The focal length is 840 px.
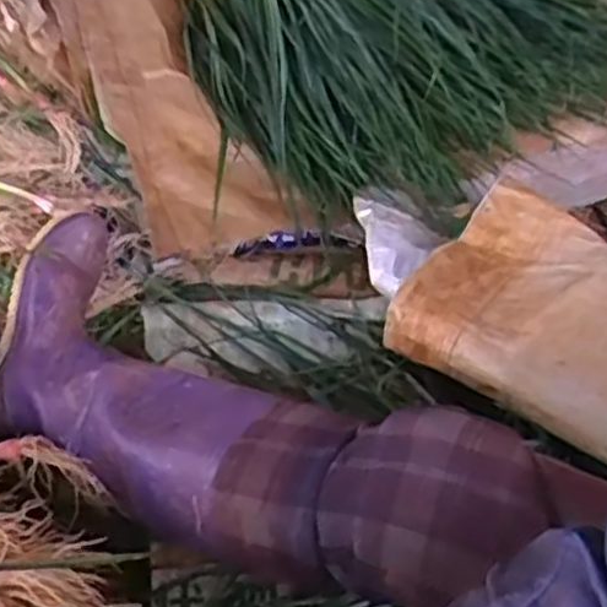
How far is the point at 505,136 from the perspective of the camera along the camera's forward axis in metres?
1.037

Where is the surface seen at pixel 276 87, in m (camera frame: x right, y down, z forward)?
(-0.032, -0.258, 1.015)

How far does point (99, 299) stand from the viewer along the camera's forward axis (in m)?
0.874

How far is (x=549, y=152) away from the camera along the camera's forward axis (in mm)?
1051

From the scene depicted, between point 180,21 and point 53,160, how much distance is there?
30.5cm

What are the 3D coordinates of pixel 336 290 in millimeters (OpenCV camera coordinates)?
(36, -14, 907)

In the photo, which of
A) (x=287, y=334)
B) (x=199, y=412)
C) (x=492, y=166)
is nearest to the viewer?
(x=199, y=412)

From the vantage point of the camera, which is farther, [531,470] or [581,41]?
[581,41]

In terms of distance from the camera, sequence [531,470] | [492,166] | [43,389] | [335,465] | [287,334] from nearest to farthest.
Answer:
[531,470]
[335,465]
[43,389]
[287,334]
[492,166]

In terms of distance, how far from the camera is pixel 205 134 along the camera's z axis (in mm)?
970

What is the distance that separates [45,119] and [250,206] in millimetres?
232

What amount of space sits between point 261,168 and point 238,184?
3.2 cm

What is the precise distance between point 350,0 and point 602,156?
14.69 inches

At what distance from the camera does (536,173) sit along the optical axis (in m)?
1.032

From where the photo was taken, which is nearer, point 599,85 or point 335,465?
point 335,465

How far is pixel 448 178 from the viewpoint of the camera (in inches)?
39.62

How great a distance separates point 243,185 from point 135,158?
12.2cm

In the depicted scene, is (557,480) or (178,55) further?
(178,55)

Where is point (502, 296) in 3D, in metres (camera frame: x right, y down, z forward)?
(0.186, -0.007, 0.783)

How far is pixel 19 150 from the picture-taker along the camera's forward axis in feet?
2.954

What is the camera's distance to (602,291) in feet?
2.476

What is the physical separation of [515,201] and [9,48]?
58.2 centimetres

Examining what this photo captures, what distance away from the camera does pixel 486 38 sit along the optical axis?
106.1cm
